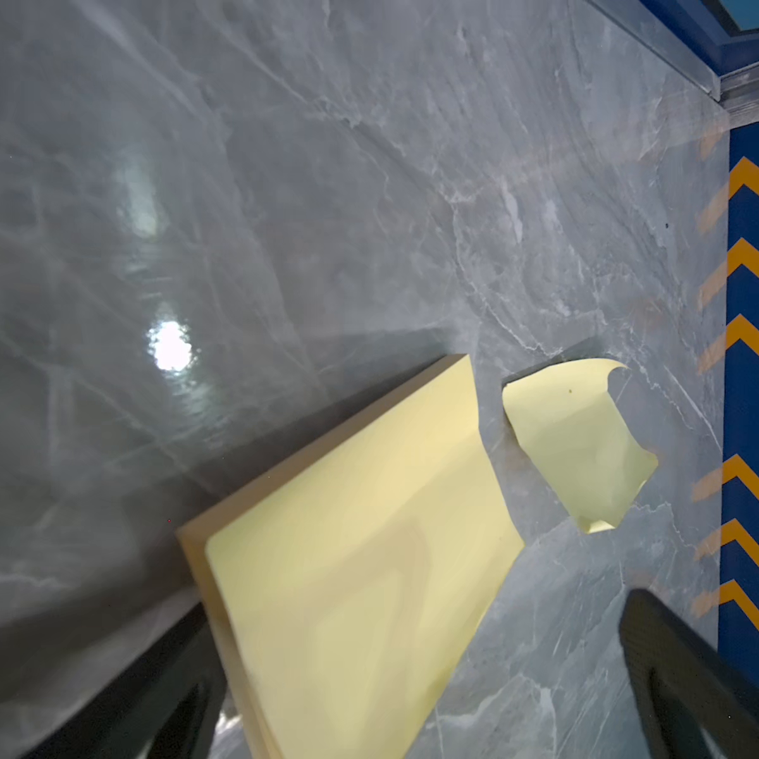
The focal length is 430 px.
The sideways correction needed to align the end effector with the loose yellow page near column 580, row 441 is 0.07 m to the right.
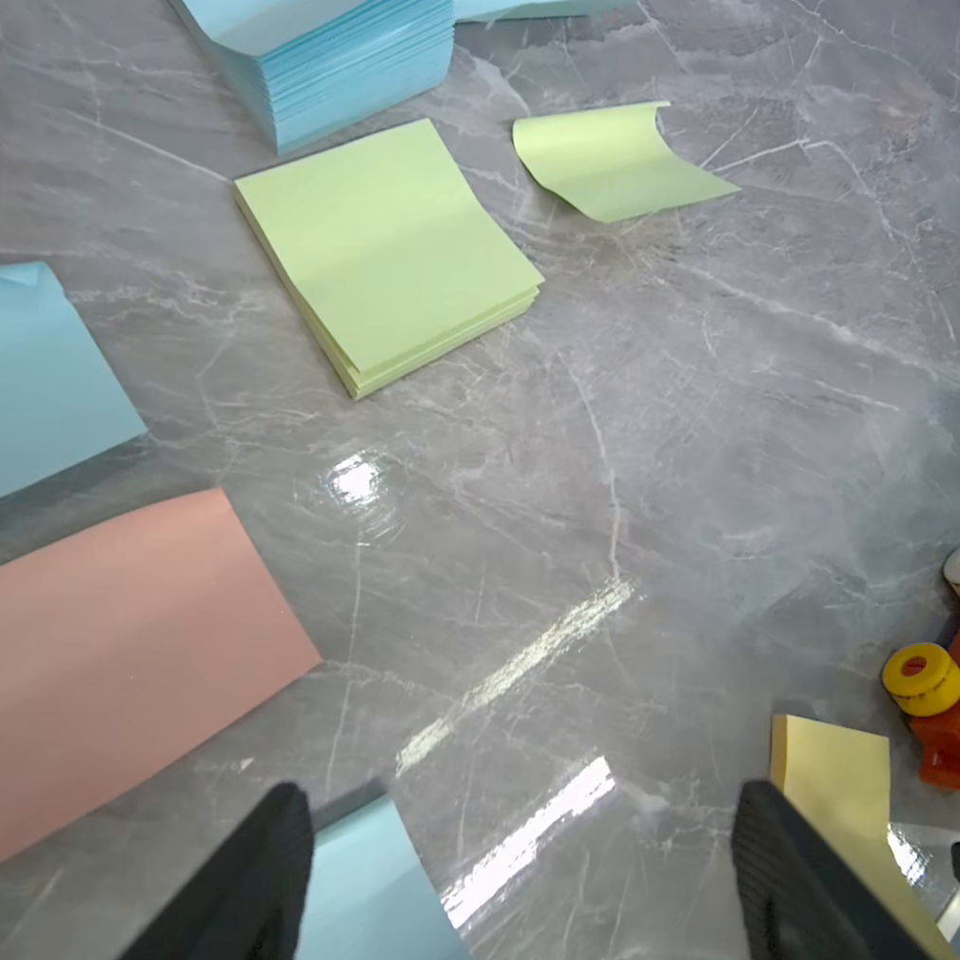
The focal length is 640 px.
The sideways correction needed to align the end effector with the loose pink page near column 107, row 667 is 0.11 m to the left.
